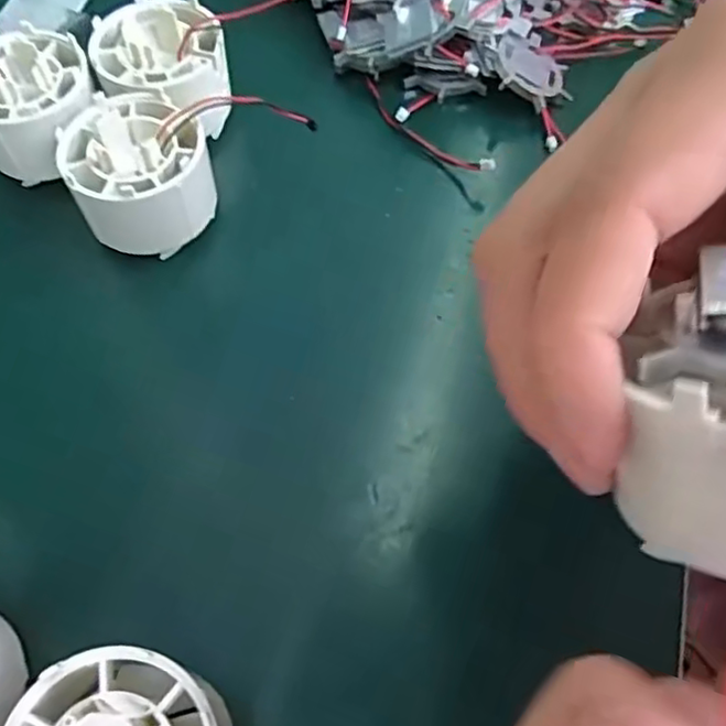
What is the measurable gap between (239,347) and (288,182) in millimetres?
77

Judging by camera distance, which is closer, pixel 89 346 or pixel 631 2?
pixel 89 346

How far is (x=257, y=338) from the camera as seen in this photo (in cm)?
31.1

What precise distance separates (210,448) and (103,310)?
75 millimetres

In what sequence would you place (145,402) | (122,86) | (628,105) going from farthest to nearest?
(145,402), (122,86), (628,105)

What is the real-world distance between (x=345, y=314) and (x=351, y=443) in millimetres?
60

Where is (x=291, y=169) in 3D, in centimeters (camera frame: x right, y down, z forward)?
(-3.2, -8.5, 30.2)

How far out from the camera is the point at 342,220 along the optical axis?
31.0cm

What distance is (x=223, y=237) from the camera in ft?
0.999

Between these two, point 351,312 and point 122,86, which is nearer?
point 122,86

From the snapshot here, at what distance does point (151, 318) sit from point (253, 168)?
0.080 metres

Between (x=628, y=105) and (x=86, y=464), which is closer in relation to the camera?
(x=628, y=105)

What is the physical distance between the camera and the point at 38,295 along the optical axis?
27.0 centimetres

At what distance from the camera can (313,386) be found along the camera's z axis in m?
0.314

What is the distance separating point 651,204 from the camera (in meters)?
0.105

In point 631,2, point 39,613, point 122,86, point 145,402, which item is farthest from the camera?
point 631,2

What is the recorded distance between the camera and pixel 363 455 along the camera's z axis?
0.309 m

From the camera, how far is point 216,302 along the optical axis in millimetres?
306

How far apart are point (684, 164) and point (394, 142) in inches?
8.12

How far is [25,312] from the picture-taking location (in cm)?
26.6

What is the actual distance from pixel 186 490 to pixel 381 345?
0.362 feet

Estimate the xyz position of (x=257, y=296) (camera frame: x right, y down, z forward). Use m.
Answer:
(-0.049, -0.030, 0.312)

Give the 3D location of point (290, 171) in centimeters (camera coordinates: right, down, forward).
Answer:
(-3.3, -8.4, 30.3)
